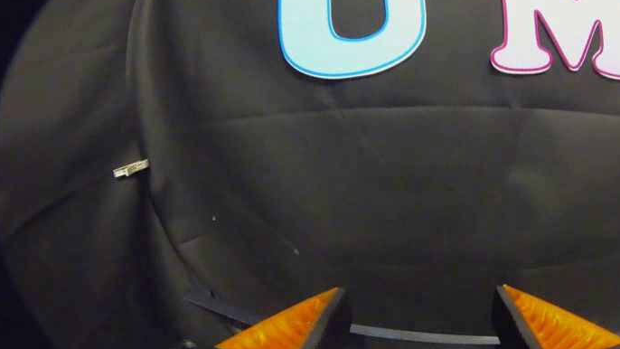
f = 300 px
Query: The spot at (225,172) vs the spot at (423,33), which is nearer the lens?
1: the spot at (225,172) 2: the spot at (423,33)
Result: 2
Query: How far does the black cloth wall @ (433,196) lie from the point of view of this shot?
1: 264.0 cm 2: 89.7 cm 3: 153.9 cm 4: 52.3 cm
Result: 4
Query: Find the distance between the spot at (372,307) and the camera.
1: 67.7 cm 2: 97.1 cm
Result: 1
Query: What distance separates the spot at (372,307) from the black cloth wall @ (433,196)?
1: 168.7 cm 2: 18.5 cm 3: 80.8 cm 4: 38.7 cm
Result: 4
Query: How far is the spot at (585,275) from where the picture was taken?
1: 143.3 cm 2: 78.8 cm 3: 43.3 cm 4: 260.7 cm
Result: 3
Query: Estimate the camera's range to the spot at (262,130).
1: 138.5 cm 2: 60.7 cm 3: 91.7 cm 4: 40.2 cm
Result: 2
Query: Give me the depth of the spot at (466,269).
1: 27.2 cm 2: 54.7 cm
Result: 2
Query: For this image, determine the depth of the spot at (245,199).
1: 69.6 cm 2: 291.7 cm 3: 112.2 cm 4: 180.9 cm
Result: 1
